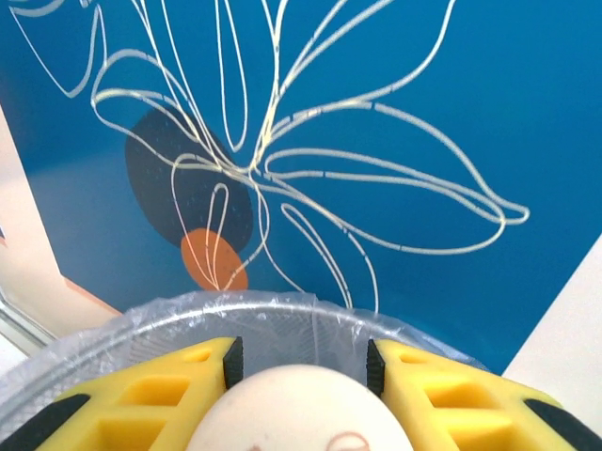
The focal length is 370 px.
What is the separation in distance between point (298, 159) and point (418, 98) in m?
0.07

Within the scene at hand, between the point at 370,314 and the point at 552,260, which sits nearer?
the point at 552,260

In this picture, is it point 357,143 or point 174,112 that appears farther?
point 174,112

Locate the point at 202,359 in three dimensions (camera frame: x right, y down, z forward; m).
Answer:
(-0.021, 0.029, 0.081)

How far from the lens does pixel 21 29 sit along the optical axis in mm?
248

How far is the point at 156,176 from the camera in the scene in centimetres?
25.0

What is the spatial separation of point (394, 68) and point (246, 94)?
0.07 m

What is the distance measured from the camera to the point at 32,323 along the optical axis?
518 mm

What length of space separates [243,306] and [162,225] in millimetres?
105

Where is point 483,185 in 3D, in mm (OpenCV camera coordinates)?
(75, -16, 150)

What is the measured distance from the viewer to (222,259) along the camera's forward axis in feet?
0.84

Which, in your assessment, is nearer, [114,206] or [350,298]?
[350,298]

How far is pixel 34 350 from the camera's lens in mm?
483

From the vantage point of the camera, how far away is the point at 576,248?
0.472 ft

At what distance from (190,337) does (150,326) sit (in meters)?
0.02

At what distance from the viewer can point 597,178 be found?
0.13 meters

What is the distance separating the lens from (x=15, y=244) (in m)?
0.44

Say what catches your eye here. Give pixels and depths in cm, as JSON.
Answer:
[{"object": "blue flower-patterned wall panel", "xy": [423, 141], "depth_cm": 15.4}]
